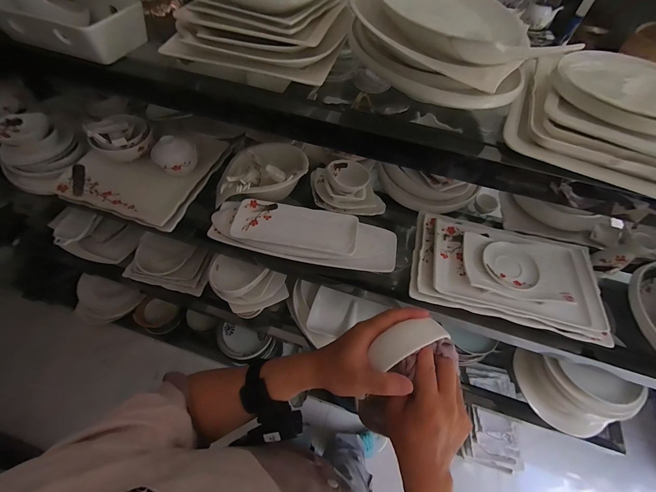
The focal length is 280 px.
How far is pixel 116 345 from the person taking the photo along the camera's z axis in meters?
1.634

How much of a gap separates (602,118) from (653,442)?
205.6 cm

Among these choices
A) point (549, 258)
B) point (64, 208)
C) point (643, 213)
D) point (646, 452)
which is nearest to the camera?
point (549, 258)

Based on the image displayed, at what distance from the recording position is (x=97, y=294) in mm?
1451

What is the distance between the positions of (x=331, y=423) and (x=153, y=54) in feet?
5.195

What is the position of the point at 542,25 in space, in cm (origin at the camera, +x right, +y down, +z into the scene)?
(115.1, -118.4, 148.1)

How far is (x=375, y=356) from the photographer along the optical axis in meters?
0.320

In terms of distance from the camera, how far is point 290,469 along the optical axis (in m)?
0.337

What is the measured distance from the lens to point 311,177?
822 mm

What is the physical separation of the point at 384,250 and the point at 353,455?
792mm

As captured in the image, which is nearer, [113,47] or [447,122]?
[113,47]

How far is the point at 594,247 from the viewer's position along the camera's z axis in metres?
0.735

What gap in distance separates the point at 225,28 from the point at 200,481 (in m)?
0.652

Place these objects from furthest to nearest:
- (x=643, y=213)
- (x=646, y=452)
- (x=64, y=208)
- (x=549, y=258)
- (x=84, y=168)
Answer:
(x=643, y=213)
(x=646, y=452)
(x=64, y=208)
(x=84, y=168)
(x=549, y=258)

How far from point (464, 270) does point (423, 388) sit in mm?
400

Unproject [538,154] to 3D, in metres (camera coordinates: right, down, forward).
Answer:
(0.323, -0.141, 0.423)

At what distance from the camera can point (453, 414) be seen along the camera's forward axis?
12.04 inches

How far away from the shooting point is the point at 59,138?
2.643ft

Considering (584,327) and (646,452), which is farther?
(646,452)

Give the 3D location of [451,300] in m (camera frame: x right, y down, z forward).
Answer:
(0.266, 0.117, 0.593)

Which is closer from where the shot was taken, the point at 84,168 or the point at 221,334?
the point at 84,168

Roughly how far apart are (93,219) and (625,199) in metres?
2.684

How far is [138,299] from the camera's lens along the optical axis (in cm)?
146.3
